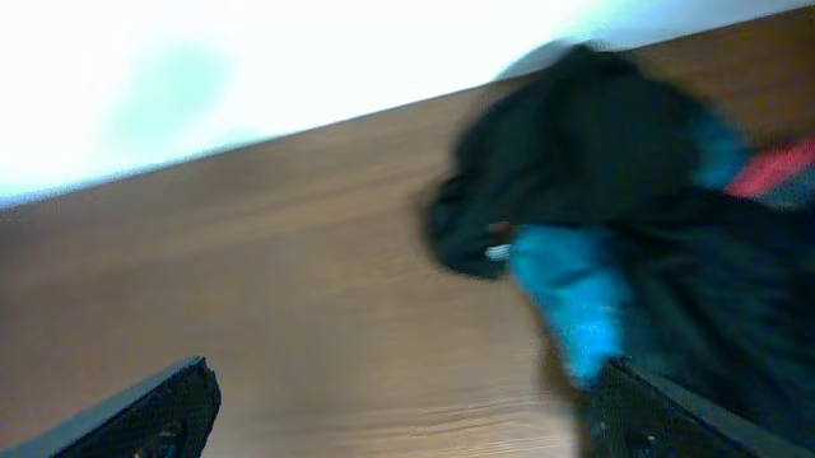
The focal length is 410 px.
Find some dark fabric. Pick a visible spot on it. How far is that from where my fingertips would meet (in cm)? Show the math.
Where the fingertips would meet: pixel (403, 379), depth ≈ 9.5 cm
Dark fabric: pixel (578, 146), depth ≈ 40.9 cm
Forward = object depth − fingertip depth = 40.9 − 9.5 = 31.4 cm
Right of the fingertips ≈ 17.4 cm
Down from the fingertips ≈ -11.5 cm
Distance = √(forward² + right² + down²) = √(31.4² + 17.4² + (-11.5)²) = 37.7 cm
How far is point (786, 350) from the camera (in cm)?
34.6
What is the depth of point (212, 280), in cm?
55.0
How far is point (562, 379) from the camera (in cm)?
44.6
